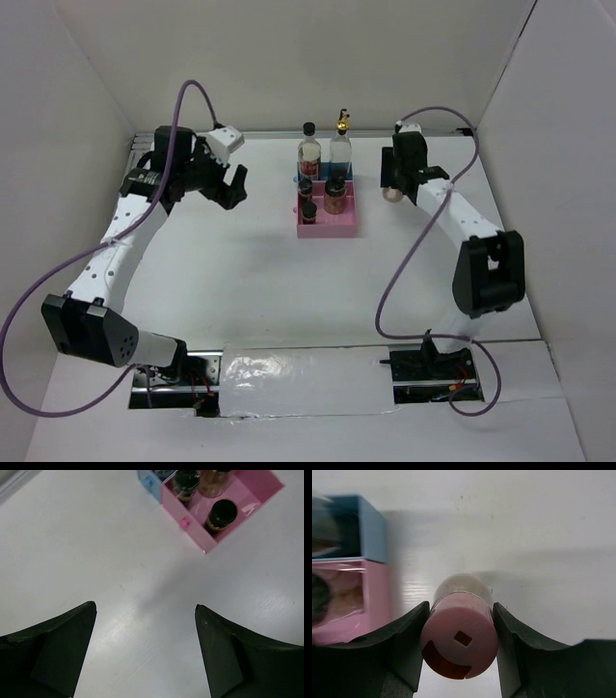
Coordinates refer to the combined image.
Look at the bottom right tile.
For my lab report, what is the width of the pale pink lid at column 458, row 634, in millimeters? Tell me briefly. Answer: About 43mm.
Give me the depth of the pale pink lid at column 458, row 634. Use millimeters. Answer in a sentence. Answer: The depth is 105mm.
